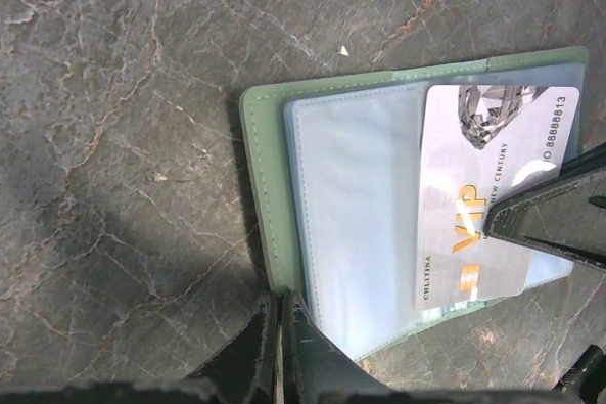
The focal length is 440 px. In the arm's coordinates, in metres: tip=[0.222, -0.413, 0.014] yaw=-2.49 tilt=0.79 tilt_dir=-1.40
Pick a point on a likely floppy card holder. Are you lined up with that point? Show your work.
Likely floppy card holder: at (353, 130)
Going straight down, the gripper lands at: (274, 298)
Error right in the picture ≈ 0.024 m
Error up in the picture ≈ 0.057 m
Picture right, in the arm's axes = (cos(yaw), sin(yaw)) = (cos(-2.49), sin(-2.49)) = (-0.795, -0.606)
Picture up, in the arm's axes = (-sin(yaw), cos(yaw)) = (0.606, -0.795)
Move = error right × picture right + error up × picture up = 0.024 × (-0.795, -0.606) + 0.057 × (0.606, -0.795) = (0.015, -0.060) m
Goal = tip + move = (0.222, -0.413) + (0.015, -0.060) = (0.237, -0.473) m
Distance to move = √(0.015² + (-0.060)²) = 0.062 m
Lined up (within 0.02 m)? 0.062 ≥ 0.02, so no
